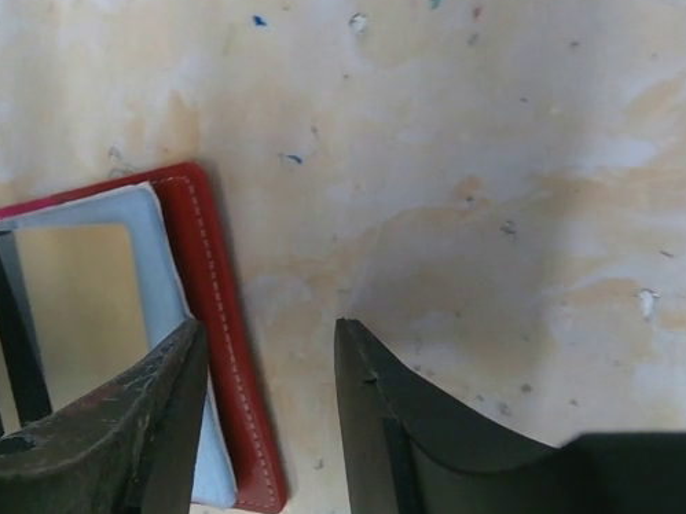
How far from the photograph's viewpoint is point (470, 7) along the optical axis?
0.12 meters

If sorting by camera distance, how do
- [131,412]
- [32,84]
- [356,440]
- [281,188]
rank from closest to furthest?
[131,412]
[356,440]
[281,188]
[32,84]

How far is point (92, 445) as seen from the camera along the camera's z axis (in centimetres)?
7.0

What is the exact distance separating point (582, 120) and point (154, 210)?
0.10 metres

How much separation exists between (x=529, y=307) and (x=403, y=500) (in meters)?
0.08

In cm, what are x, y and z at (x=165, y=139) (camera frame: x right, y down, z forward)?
(-4.9, -3.3, 16.1)

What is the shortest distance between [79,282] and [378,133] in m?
0.09

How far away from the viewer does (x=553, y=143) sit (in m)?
0.12

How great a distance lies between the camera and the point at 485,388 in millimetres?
144

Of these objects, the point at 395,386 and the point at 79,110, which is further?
the point at 79,110

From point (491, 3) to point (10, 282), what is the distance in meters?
0.15

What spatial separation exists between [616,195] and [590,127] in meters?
0.01

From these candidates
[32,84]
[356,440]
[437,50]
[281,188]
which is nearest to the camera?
[356,440]

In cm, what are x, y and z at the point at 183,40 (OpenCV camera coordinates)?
(-4.2, -5.7, 15.2)

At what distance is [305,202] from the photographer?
150mm

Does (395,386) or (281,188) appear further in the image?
(281,188)

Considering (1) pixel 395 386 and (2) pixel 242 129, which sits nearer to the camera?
(1) pixel 395 386

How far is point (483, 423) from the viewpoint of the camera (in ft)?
0.28

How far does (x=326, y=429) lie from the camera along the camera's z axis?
0.538 feet

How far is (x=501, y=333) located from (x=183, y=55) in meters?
0.11

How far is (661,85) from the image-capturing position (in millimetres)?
116

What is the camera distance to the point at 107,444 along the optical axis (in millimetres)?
71

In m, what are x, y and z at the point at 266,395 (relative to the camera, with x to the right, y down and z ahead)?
(-0.022, 0.039, 0.169)
